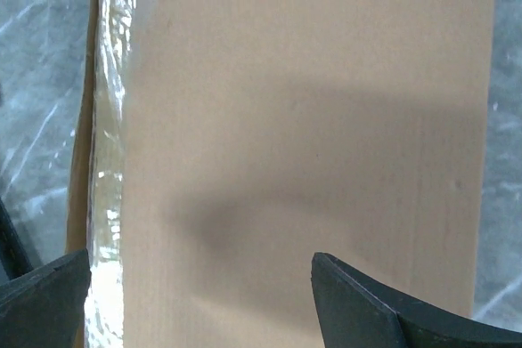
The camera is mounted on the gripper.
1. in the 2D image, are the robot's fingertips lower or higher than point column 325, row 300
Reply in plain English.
The robot's fingertips are higher in the 2D image.
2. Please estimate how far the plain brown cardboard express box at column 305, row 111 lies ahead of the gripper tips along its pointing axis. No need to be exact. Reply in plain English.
Along where the gripper points, the separation between its tips and the plain brown cardboard express box at column 305, row 111 is 3 inches.
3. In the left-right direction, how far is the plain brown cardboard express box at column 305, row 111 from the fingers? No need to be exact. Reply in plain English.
The horizontal offset in the image from the tool tip to the plain brown cardboard express box at column 305, row 111 is 2 inches to the right.
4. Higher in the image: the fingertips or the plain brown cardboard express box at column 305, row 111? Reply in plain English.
In the image, the plain brown cardboard express box at column 305, row 111 appears higher than the fingertips.
